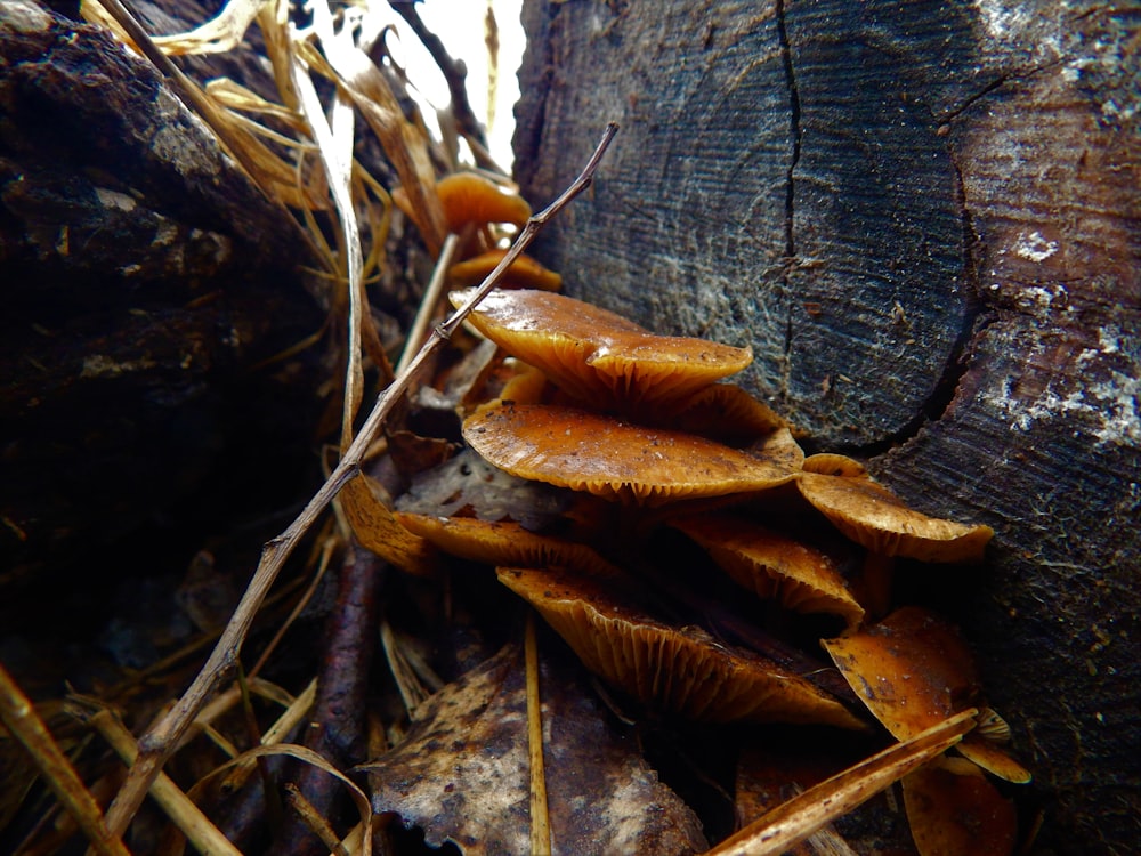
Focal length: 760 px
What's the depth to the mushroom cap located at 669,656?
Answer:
92 mm
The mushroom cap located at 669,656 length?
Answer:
48 mm
